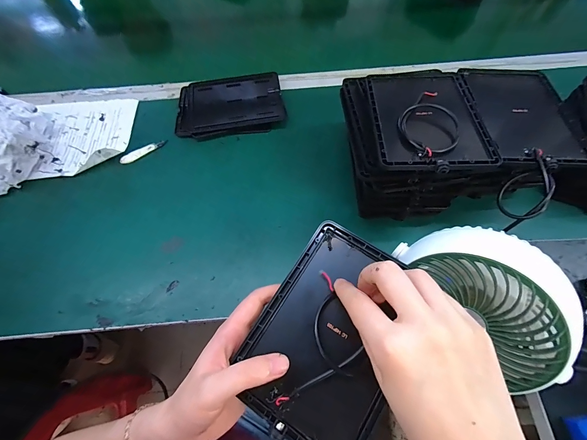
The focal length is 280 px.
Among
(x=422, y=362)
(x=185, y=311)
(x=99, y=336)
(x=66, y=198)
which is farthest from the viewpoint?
(x=99, y=336)

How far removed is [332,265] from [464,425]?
13.5cm

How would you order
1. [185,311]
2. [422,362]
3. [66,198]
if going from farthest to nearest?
[66,198] > [185,311] > [422,362]

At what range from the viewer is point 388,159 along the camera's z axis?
0.933ft

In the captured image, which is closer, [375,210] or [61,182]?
[375,210]

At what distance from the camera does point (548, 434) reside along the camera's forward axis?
0.28 m

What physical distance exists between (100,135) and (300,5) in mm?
1281

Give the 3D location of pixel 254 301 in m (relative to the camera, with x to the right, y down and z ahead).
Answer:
(-0.034, 0.072, 0.245)

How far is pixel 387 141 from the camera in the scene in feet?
0.98

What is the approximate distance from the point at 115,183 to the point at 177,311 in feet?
0.81

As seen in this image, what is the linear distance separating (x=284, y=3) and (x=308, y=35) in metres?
0.19

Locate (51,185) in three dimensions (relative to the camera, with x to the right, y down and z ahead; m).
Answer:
(-0.395, -0.056, 0.456)

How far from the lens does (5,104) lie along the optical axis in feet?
1.54

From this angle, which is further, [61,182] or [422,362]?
[61,182]

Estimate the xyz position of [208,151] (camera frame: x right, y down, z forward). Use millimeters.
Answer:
(-143, -116, 471)

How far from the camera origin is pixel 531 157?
30.9 centimetres

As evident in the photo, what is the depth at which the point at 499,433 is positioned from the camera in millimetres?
143

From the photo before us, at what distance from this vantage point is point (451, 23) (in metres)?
0.75

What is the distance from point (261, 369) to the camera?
0.19 m

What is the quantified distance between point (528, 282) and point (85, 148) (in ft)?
2.03

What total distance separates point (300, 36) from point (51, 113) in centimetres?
129.6

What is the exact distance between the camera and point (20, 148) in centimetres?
43.3
